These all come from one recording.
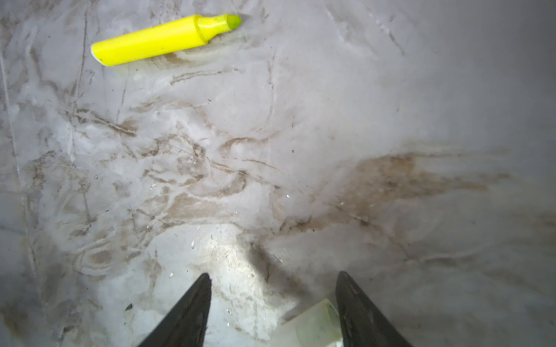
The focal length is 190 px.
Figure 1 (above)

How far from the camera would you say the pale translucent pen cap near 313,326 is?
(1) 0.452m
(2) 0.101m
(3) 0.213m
(2)
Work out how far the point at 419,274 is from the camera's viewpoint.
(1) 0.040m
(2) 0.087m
(2)
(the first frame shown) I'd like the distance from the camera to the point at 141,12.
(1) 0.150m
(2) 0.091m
(1)
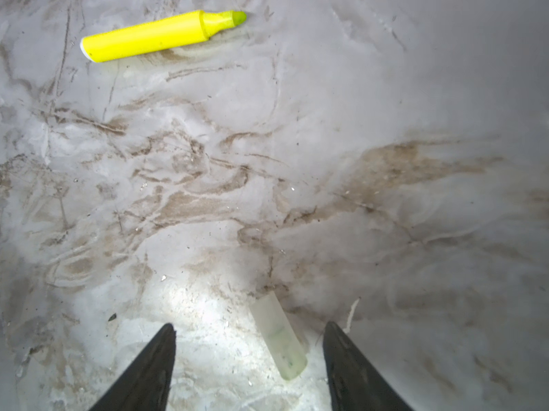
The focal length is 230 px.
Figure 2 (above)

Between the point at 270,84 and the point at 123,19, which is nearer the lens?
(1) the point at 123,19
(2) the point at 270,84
(2)
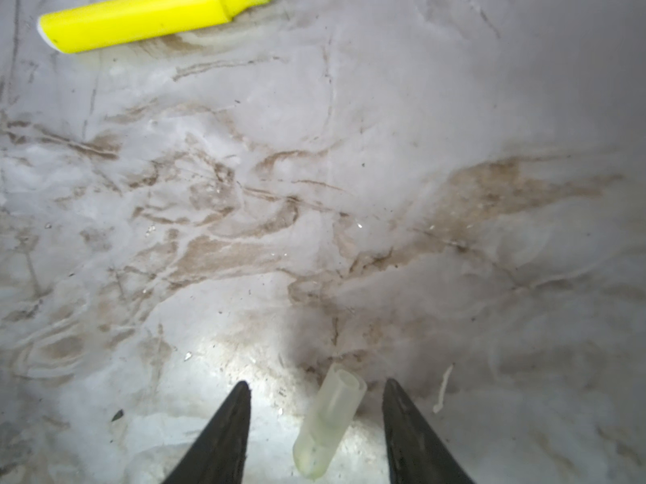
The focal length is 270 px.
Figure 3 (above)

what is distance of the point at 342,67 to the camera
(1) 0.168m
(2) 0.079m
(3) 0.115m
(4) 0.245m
(3)
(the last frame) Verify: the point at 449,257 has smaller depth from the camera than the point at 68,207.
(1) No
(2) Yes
(2)
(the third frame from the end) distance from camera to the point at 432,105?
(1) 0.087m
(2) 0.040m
(1)
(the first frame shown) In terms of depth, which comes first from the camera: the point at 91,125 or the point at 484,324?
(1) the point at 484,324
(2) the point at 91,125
(1)
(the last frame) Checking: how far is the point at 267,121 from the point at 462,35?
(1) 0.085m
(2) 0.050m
(1)
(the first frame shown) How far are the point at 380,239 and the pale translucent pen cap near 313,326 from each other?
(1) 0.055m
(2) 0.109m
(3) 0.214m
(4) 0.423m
(1)
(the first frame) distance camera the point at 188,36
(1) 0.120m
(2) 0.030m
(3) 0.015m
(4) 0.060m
(1)
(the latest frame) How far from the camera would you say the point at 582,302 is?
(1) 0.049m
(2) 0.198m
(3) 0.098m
(3)
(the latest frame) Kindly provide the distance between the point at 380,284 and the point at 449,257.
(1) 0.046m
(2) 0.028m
(2)
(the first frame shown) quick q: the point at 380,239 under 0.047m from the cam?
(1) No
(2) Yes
(1)
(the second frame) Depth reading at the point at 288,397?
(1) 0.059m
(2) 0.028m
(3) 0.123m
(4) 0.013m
(3)
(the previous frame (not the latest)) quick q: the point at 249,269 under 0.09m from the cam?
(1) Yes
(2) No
(2)
